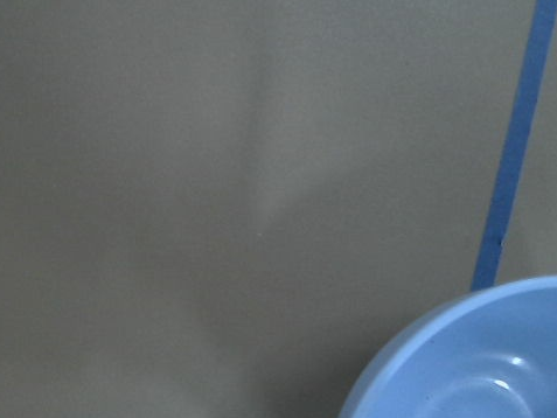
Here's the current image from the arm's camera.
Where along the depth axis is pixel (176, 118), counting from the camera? Somewhere near 18.0 cm.
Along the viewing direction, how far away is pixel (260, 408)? The depth is 19.2 cm.
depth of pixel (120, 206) It's roughly 17.7 cm from the lens.
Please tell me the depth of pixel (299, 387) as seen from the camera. 19.5 cm.
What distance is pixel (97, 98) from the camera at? Looks like 17.4 cm.
